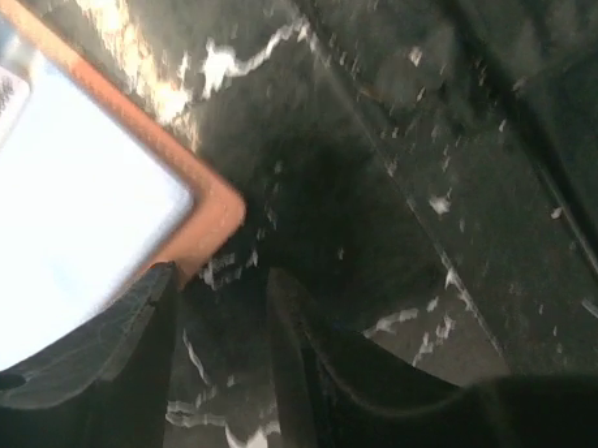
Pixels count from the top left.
So how far away from us is pixel <468, 257> in this picture in inches?
6.3

How long would a straight line from pixel <276, 244> to pixel <567, 296> be in inches?
3.2

How far does the camera sit from pixel <487, 141> in inches?
6.0

Between pixel <468, 257> and pixel <323, 133>, what's the distance in inches?
2.1

distance from camera to pixel <555, 349> in inches?
6.6

